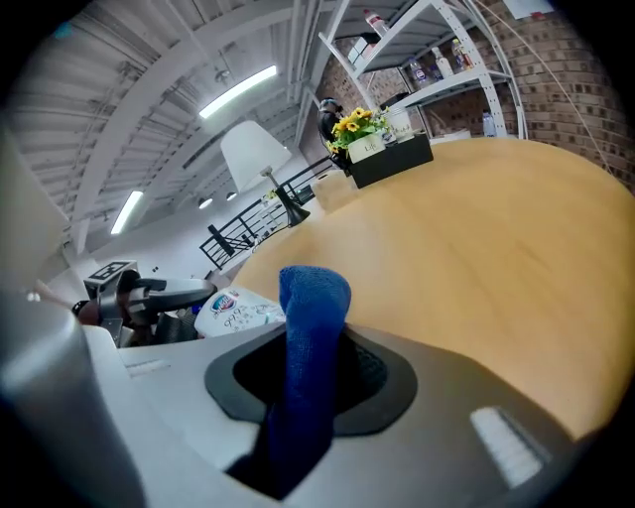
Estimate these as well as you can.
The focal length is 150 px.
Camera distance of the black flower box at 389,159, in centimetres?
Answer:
The depth is 37.1cm.
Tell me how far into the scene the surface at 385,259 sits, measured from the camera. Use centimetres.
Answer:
Estimated at 17.2cm.
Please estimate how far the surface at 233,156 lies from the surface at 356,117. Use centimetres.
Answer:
Close to 38.6cm.
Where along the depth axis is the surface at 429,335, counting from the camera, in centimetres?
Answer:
Somewhere near 8.6cm.
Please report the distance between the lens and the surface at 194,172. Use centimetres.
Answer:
Roughly 309.4cm.
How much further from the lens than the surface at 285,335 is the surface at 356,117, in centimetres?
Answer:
The surface at 356,117 is farther by 28.2cm.
